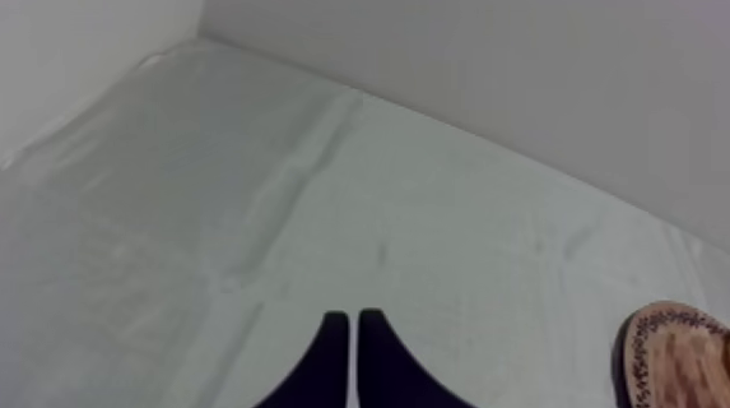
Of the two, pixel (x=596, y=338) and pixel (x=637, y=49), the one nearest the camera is pixel (x=596, y=338).
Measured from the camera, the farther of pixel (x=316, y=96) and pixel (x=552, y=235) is pixel (x=316, y=96).
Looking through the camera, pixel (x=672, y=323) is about 16 inches away.
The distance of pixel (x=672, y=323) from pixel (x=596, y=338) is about 4 inches.
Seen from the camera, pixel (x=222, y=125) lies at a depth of 19 inches.
